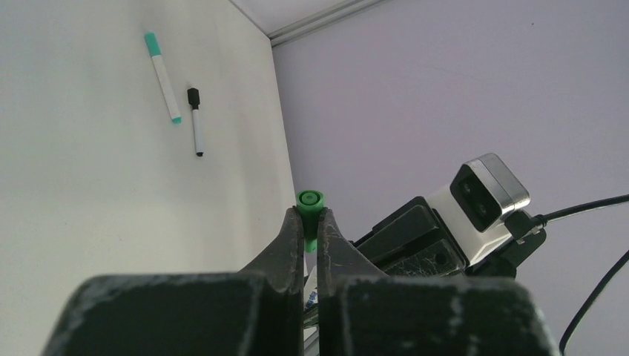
> The point at <106, 171> is how far from the camera?
(1) 33.0 cm
(2) 55.0 cm
1
> The point at <518, 128> is how far from the camera?
(1) 63.3 cm
(2) 118.6 cm
(3) 18.0 cm
(4) 33.8 cm
1
> The point at <357, 110> is how far from the camera?
(1) 157.1 cm
(2) 75.5 cm
(3) 17.4 cm
(4) 36.3 cm
2
> The point at <202, 33> is how far from the camera?
(1) 29.0 cm
(2) 54.2 cm
(3) 101.5 cm
2
